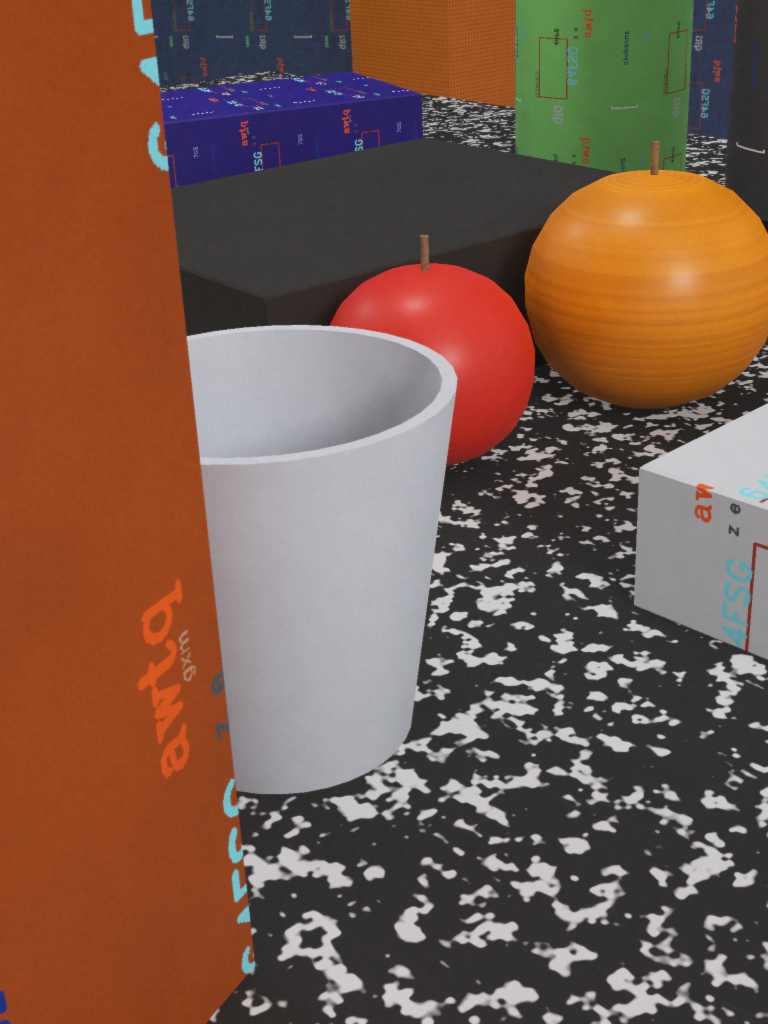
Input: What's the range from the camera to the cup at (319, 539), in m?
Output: 0.252
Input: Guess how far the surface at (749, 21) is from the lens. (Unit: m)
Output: 0.510
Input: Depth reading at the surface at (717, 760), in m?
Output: 0.289
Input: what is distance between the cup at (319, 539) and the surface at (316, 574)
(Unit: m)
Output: 0.008
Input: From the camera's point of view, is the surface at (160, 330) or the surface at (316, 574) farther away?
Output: surface at (316, 574)
